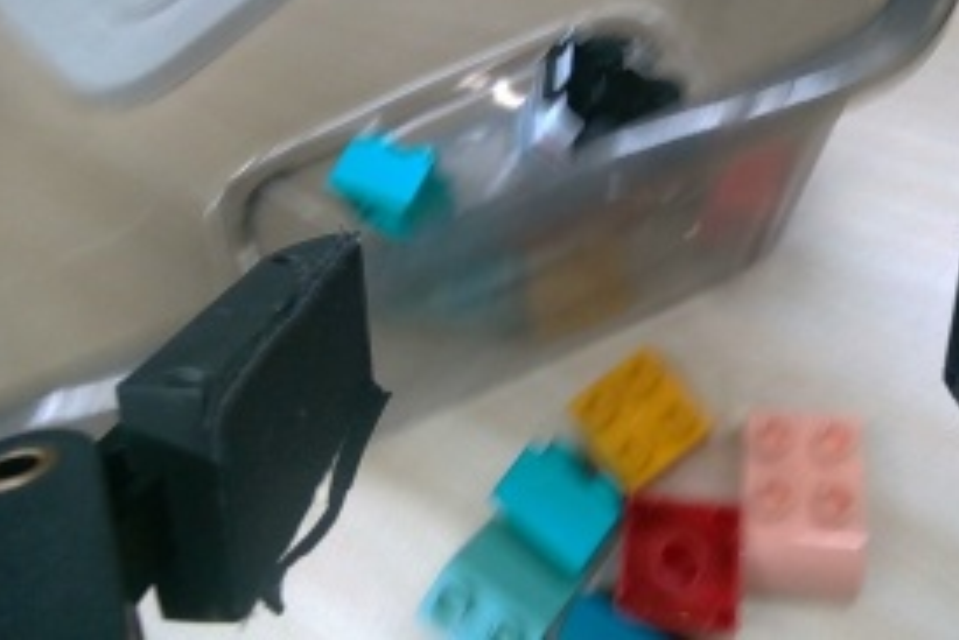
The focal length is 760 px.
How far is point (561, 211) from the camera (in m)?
0.130
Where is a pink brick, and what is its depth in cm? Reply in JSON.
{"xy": [803, 480], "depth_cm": 20.7}
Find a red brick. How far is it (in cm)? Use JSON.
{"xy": [677, 564], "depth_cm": 20.3}
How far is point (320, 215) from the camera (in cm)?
28.7
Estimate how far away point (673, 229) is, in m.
0.191
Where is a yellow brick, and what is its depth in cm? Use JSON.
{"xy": [642, 417], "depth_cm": 22.0}
